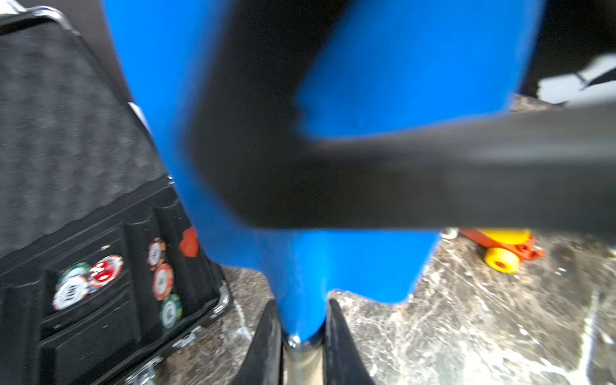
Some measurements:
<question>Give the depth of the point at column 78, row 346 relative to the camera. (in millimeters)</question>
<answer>249 mm.</answer>
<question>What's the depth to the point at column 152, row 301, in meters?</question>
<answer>0.265 m.</answer>
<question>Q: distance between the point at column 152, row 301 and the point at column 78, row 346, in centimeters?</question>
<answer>8.6 cm.</answer>
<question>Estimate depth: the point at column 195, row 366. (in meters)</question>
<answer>0.236 m.</answer>
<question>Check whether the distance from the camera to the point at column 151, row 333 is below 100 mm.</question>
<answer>No.</answer>
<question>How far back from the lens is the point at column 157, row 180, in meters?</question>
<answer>0.336 m.</answer>
